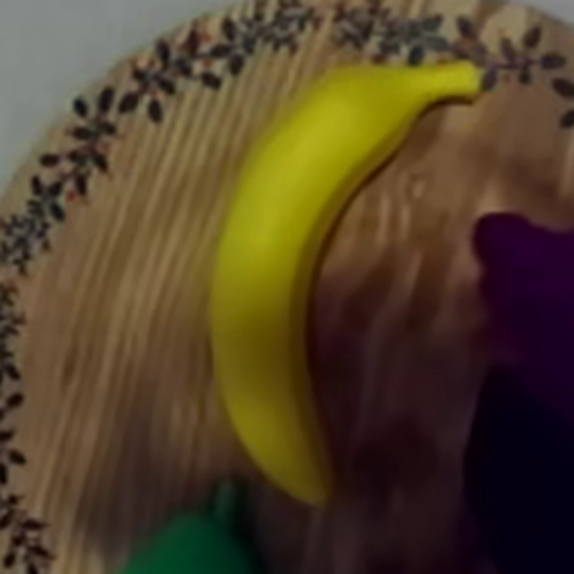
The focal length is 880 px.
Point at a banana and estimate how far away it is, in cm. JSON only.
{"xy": [332, 137], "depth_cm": 27.7}
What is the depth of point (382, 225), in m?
0.30
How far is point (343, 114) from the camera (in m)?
0.28
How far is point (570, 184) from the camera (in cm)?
27.7
